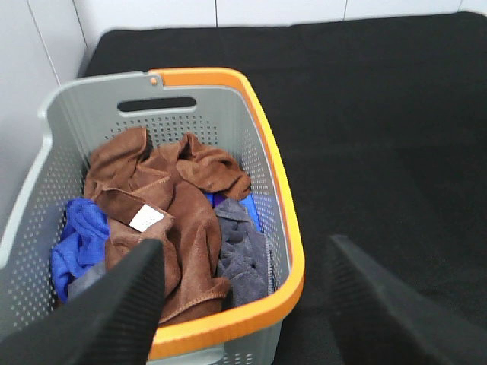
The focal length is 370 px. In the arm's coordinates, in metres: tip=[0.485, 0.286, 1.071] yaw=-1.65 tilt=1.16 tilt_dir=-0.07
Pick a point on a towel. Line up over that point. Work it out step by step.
Towel: pixel (176, 206)
Where the gripper would land: below the picture
Error right in the picture ≈ -0.081 m
Error up in the picture ≈ 0.243 m
Picture right, in the arm's axes = (cos(yaw), sin(yaw)) = (cos(-1.65), sin(-1.65)) = (-0.079, -0.997)
Picture up, in the arm's axes = (-sin(yaw), cos(yaw)) = (0.997, -0.079)
Move = error right * picture right + error up * picture up = -0.081 * (-0.079, -0.997) + 0.243 * (0.997, -0.079) = (0.249, 0.062) m
New position = tip + move = (0.485, 0.286) + (0.249, 0.062) = (0.734, 0.348) m
Length of the move = sqrt(0.249^2 + 0.062^2) = 0.257 m
Lined up to begin with (within 0.02 m)? 0.257 >= 0.02, so no
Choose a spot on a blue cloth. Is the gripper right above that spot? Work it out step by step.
Blue cloth: pixel (80, 232)
Where the gripper would land: below the picture
Error right in the picture ≈ -0.190 m
Error up in the picture ≈ 0.204 m
Picture right, in the arm's axes = (cos(yaw), sin(yaw)) = (cos(-1.65), sin(-1.65)) = (-0.079, -0.997)
Picture up, in the arm's axes = (-sin(yaw), cos(yaw)) = (0.997, -0.079)
Move = error right * picture right + error up * picture up = -0.190 * (-0.079, -0.997) + 0.204 * (0.997, -0.079) = (0.218, 0.173) m
New position = tip + move = (0.485, 0.286) + (0.218, 0.173) = (0.703, 0.459) m
Length of the move = sqrt(0.218^2 + 0.173^2) = 0.278 m
Lined up (within 0.02 m)? 0.278 >= 0.02, so no
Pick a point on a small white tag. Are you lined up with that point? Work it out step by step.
Small white tag: pixel (146, 220)
Where the gripper would land: below the picture
Error right in the picture ≈ -0.102 m
Error up in the picture ≈ 0.189 m
Picture right, in the arm's axes = (cos(yaw), sin(yaw)) = (cos(-1.65), sin(-1.65)) = (-0.079, -0.997)
Picture up, in the arm's axes = (-sin(yaw), cos(yaw)) = (0.997, -0.079)
Move = error right * picture right + error up * picture up = -0.102 * (-0.079, -0.997) + 0.189 * (0.997, -0.079) = (0.196, 0.087) m
New position = tip + move = (0.485, 0.286) + (0.196, 0.087) = (0.681, 0.373) m
Length of the move = sqrt(0.196^2 + 0.087^2) = 0.214 m
Lined up (within 0.02 m)? 0.214 >= 0.02, so no
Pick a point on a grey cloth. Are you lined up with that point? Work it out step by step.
Grey cloth: pixel (248, 278)
Where the gripper would land: below the picture
Error right in the picture ≈ 0.010 m
Error up in the picture ≈ 0.129 m
Picture right, in the arm's axes = (cos(yaw), sin(yaw)) = (cos(-1.65), sin(-1.65)) = (-0.079, -0.997)
Picture up, in the arm's axes = (-sin(yaw), cos(yaw)) = (0.997, -0.079)
Move = error right * picture right + error up * picture up = 0.010 * (-0.079, -0.997) + 0.129 * (0.997, -0.079) = (0.128, -0.020) m
New position = tip + move = (0.485, 0.286) + (0.128, -0.020) = (0.613, 0.266) m
Length of the move = sqrt(0.128^2 + (-0.020)^2) = 0.130 m
Lined up (within 0.02 m)? 0.130 >= 0.02, so no
